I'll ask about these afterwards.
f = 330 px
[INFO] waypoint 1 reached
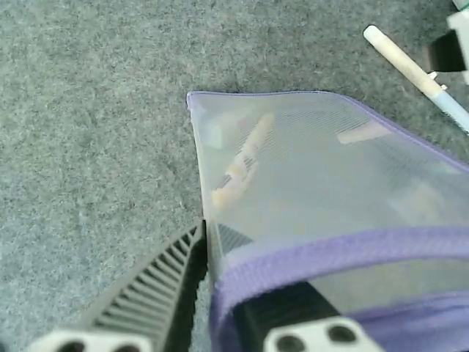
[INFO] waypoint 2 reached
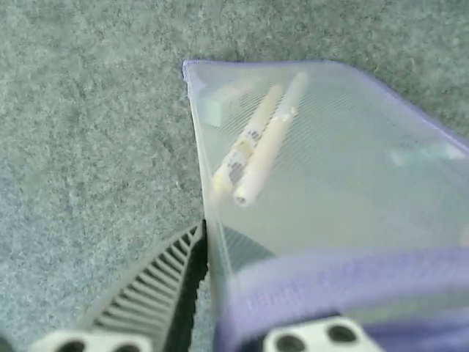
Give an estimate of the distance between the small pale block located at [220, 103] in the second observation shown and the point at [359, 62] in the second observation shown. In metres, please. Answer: Roughly 0.131 m.
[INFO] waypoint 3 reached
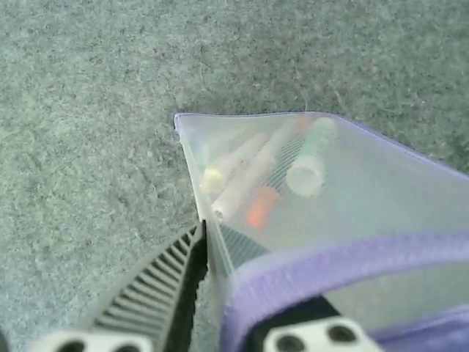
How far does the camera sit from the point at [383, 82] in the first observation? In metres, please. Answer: 0.281 m.
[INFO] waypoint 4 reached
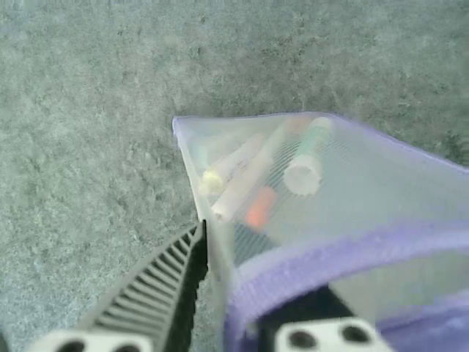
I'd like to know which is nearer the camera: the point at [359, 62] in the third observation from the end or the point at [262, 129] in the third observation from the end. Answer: The point at [262, 129] in the third observation from the end is closer to the camera.
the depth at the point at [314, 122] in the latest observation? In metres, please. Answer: Estimated at 0.272 m.
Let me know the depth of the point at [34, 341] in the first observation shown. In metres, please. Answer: I'd say 0.268 m.
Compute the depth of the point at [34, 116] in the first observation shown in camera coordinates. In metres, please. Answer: Depth: 0.273 m.
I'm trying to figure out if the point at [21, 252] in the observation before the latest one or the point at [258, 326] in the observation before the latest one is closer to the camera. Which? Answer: Looks like the point at [258, 326] in the observation before the latest one.
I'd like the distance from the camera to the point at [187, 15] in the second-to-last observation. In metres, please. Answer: Depth: 0.277 m.
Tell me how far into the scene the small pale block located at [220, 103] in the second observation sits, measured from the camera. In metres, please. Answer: It's 0.194 m away.
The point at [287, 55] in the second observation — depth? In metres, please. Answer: Roughly 0.254 m.
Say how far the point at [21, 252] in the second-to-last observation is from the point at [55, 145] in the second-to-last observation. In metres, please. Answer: Somewhere around 0.091 m.
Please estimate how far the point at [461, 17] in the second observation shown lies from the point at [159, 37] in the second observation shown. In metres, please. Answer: Somewhere around 0.235 m.
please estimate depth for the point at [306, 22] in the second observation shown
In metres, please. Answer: Looks like 0.254 m.
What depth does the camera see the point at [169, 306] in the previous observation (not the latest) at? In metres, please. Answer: It's about 0.086 m away.
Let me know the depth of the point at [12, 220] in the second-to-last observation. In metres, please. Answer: Looks like 0.270 m.
